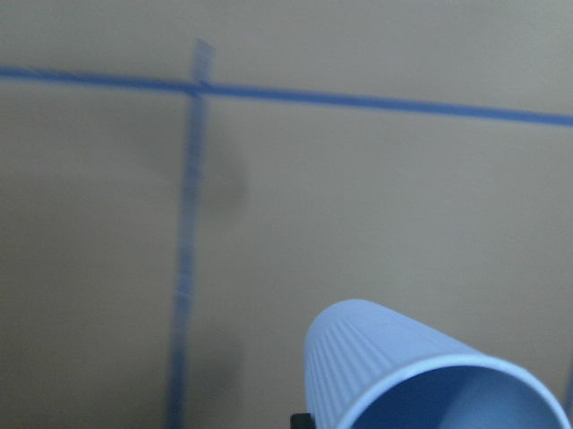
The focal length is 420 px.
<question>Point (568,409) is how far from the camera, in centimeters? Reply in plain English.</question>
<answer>The camera sees point (568,409) at a depth of 42.3 centimeters.</answer>
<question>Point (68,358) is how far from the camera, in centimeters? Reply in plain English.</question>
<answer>The camera sees point (68,358) at a depth of 36.9 centimeters.</answer>
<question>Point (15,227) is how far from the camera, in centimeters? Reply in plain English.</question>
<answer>The camera sees point (15,227) at a depth of 35.0 centimeters.</answer>
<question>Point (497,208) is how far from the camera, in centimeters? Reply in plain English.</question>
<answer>The camera sees point (497,208) at a depth of 38.6 centimeters.</answer>
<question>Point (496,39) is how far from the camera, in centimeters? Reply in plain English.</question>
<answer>The camera sees point (496,39) at a depth of 36.3 centimeters.</answer>
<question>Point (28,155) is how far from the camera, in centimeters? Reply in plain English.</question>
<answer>The camera sees point (28,155) at a depth of 34.2 centimeters.</answer>
